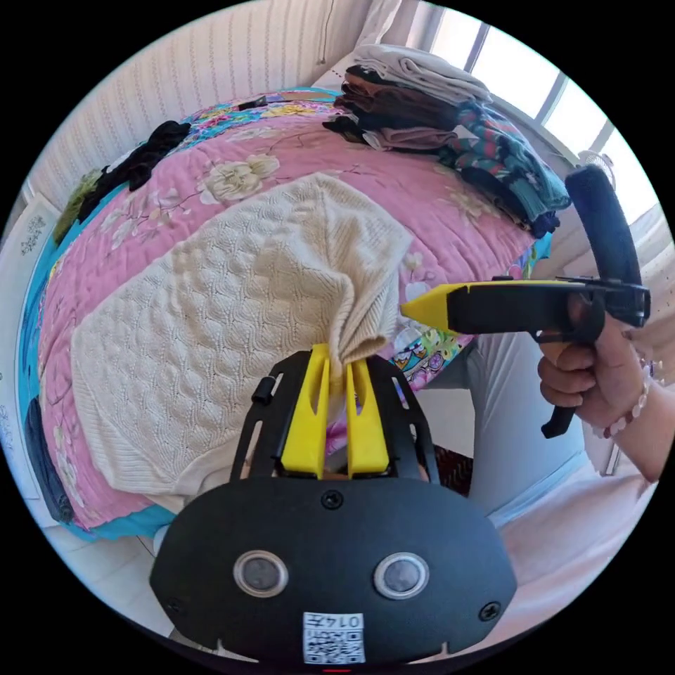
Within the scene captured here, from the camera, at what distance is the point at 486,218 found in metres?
0.289

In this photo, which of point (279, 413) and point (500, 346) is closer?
point (279, 413)

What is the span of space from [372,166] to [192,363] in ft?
1.414

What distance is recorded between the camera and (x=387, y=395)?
3.38 inches

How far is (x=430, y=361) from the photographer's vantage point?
0.877 feet

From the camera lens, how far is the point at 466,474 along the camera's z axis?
0.246m

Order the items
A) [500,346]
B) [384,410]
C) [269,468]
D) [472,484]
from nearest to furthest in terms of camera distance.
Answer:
[269,468], [384,410], [472,484], [500,346]

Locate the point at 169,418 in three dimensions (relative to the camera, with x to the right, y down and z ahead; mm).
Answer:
(-166, 71, 140)

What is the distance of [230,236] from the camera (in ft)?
0.586

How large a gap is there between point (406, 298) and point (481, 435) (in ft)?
0.775

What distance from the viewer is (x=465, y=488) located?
0.220m

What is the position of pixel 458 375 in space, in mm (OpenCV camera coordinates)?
(248, 65, 369)

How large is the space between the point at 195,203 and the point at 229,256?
21.5 centimetres

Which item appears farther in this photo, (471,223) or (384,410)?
(471,223)

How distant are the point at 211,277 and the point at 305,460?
0.647 ft

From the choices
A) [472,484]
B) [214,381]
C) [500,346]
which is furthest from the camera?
[500,346]

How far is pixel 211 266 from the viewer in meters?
0.174

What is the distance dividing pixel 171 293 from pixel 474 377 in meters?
0.470

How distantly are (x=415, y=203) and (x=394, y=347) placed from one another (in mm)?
249

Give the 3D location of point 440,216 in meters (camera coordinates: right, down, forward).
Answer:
(0.164, -0.209, 0.261)

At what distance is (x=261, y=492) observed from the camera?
0.149 ft

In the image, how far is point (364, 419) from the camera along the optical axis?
0.075 metres

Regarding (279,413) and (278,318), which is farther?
(278,318)
